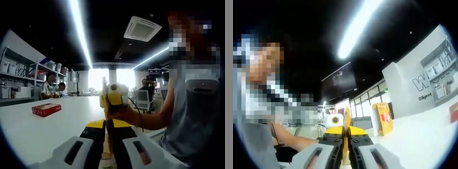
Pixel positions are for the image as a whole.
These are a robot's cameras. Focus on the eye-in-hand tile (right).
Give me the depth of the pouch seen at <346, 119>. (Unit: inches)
4.3
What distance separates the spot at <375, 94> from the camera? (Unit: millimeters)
3888
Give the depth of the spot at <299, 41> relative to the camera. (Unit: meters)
1.350
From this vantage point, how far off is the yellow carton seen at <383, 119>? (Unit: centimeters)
45.2
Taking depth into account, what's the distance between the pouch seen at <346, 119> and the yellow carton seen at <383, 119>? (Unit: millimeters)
460
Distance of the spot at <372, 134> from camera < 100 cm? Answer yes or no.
Yes
